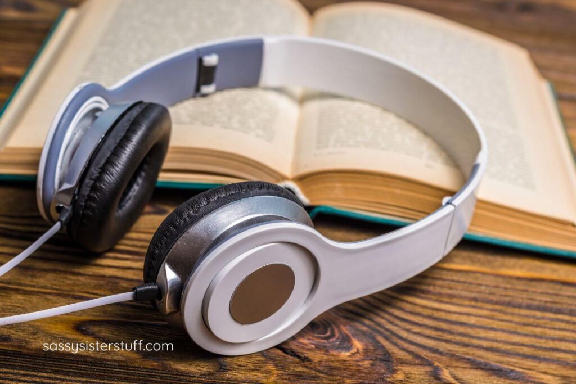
Operator: is the headband slider at x=207, y=74 thinner than 2 cm across
Robot: Yep
Operator: Compare the real-world size of the headband slider at x=207, y=74 and the silver ear cup ring at x=212, y=237. Which is larger?
Robot: silver ear cup ring
Operator: how long is the thing, the brown circular logo plate at x=262, y=293
I need it in centimeters. Digits only.
Robot: 2.8
Operator: Compute the depth of the silver ear cup ring at x=212, y=237 in camera coordinates. I need it in centimeters. Digits only.
Robot: 34.7
